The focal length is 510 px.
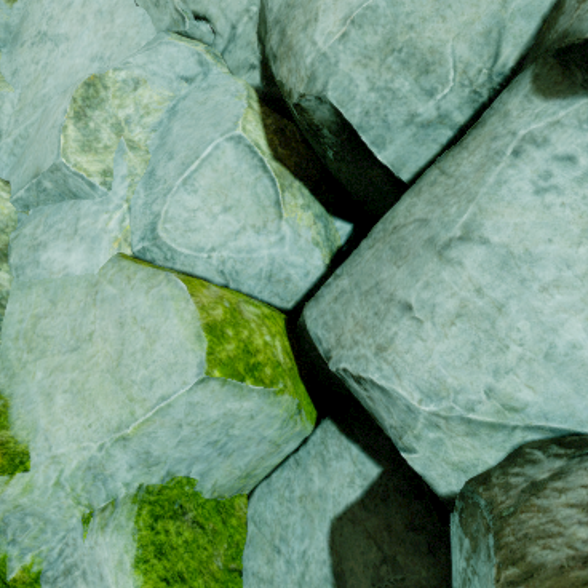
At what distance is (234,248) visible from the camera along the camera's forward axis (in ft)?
11.8

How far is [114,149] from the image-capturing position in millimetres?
3796

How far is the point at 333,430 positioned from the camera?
3754 mm

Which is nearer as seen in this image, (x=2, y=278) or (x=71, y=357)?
(x=71, y=357)

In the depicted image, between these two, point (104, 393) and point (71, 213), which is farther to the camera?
point (71, 213)

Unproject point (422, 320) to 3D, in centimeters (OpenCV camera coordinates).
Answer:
(56, 10, 235)

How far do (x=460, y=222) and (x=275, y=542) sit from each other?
2.49 meters

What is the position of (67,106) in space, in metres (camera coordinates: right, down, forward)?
(-1.74, -1.45, 3.67)

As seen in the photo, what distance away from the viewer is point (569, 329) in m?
2.11

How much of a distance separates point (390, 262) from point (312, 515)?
71.8 inches

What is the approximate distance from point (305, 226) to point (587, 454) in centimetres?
216

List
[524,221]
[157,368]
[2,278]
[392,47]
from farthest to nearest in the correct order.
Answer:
[2,278]
[157,368]
[392,47]
[524,221]

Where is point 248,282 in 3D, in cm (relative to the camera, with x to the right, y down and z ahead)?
(-34, -11, 374)

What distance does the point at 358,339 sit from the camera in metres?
2.65

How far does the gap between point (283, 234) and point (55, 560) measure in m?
2.57

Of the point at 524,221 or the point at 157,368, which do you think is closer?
the point at 524,221

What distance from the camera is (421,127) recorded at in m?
2.80

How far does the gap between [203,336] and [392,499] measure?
4.78 ft

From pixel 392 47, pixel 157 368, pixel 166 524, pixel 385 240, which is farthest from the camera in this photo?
pixel 166 524

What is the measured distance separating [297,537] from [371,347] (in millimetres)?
1647

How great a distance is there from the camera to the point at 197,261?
11.8 feet

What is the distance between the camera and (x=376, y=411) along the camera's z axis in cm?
261

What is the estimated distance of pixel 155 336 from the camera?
122 inches
